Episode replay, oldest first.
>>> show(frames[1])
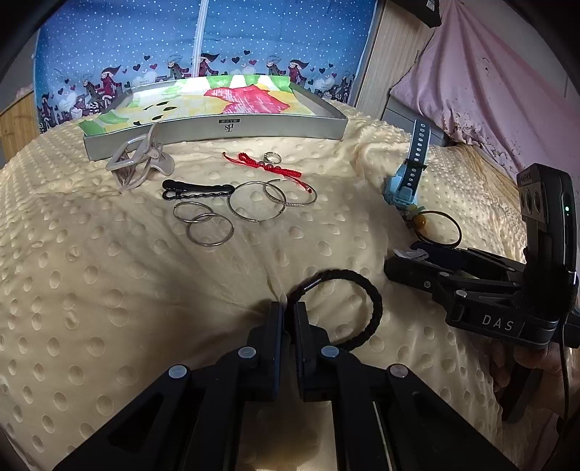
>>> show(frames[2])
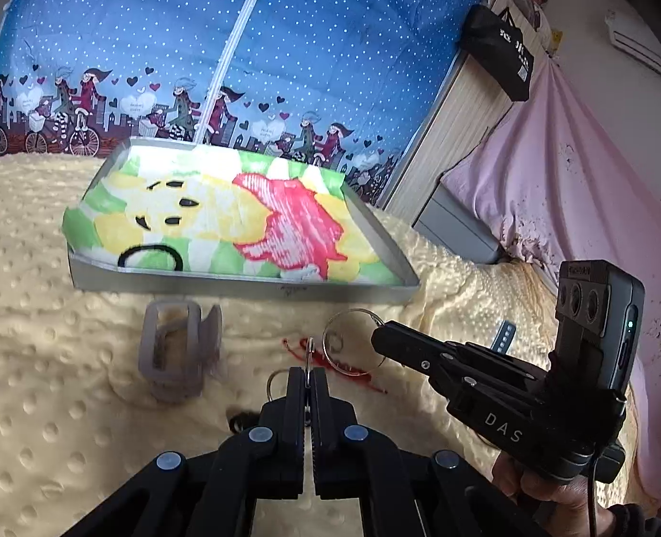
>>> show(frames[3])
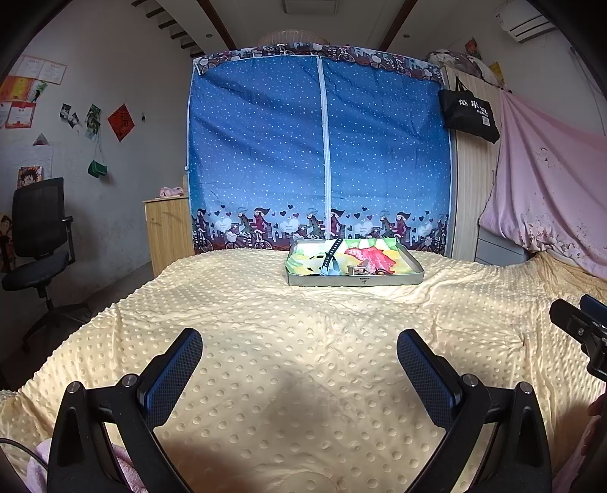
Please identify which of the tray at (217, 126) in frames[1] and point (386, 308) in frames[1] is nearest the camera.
The closer one is point (386, 308) in frames[1].
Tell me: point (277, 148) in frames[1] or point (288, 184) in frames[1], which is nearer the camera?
Point (288, 184) in frames[1] is closest.
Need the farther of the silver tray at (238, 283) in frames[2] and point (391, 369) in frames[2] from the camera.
Point (391, 369) in frames[2] lies farther out.
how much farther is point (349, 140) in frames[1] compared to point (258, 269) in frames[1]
About 6.5 inches further away.
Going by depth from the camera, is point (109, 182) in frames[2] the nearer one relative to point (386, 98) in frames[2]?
yes
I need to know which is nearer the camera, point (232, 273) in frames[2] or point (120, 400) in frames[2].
Point (120, 400) in frames[2] is the nearer one.
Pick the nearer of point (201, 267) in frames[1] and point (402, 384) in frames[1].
I'd say point (402, 384) in frames[1].
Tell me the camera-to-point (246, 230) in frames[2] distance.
Approximately 12.2 inches.
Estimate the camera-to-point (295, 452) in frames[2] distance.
Roughly 2.7 inches from the viewpoint.
